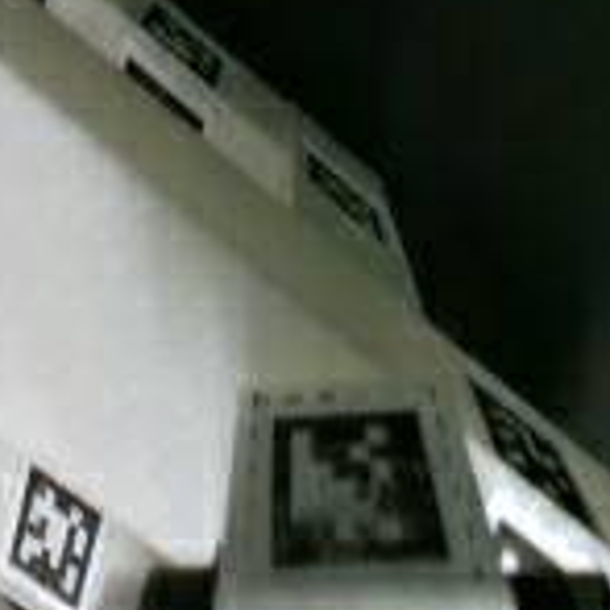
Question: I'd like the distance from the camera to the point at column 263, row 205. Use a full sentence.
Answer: Relative to the camera, the point at column 263, row 205 sits at a depth of 11.3 centimetres.

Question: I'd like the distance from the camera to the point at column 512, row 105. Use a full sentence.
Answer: Relative to the camera, the point at column 512, row 105 sits at a depth of 19.0 centimetres.

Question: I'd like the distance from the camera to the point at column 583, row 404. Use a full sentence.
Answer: Relative to the camera, the point at column 583, row 404 sits at a depth of 20.9 centimetres.

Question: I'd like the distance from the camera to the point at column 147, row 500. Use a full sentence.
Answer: Relative to the camera, the point at column 147, row 500 sits at a depth of 9.8 centimetres.

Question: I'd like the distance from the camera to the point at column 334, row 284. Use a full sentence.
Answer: Relative to the camera, the point at column 334, row 284 sits at a depth of 10.9 centimetres.

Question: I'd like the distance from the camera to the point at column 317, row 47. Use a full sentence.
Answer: Relative to the camera, the point at column 317, row 47 sits at a depth of 18.5 centimetres.

